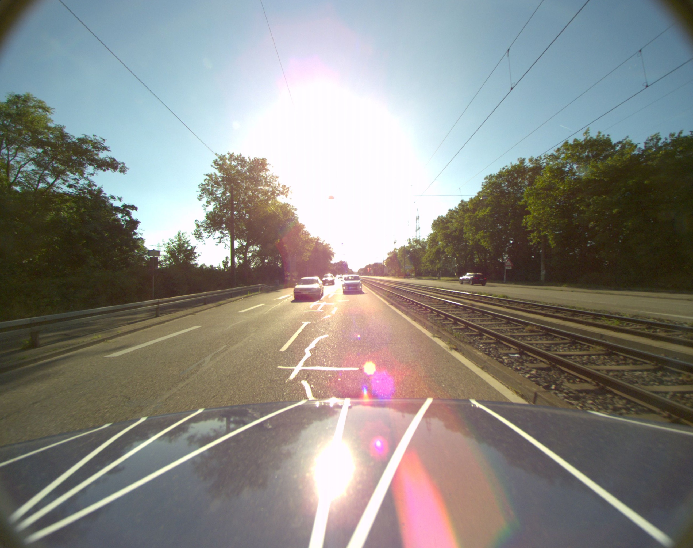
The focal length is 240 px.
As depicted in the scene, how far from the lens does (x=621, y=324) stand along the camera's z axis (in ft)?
24.1

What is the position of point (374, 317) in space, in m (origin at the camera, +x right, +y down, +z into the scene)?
(1.04, 1.58, 9.51)

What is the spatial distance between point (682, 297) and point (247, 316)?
26778 mm

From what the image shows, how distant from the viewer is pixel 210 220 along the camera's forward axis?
27.9m

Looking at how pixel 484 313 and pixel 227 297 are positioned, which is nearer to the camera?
pixel 484 313

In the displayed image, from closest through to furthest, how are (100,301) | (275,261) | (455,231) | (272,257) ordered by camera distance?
(100,301)
(455,231)
(275,261)
(272,257)

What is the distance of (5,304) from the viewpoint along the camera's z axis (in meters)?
7.98

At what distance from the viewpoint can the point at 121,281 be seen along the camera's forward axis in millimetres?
12131

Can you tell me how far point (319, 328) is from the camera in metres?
7.55

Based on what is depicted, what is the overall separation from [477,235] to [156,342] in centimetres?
4462

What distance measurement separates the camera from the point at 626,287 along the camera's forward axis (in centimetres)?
2040

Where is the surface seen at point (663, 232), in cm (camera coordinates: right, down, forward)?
(2195, -310, 1691)

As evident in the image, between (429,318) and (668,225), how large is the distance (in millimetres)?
26818

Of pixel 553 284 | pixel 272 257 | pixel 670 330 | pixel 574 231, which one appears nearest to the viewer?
pixel 670 330

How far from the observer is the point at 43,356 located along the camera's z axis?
5.20 metres

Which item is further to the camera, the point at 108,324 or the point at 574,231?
the point at 574,231

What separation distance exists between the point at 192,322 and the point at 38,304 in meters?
4.93

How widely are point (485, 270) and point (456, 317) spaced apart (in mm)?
46880

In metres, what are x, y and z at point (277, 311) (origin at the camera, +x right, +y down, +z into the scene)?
(-3.31, 1.64, 11.41)

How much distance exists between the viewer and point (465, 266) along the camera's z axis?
60.9 meters

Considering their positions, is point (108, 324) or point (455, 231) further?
point (455, 231)

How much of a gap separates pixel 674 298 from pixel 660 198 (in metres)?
7.25

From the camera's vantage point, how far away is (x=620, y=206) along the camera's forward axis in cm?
1869
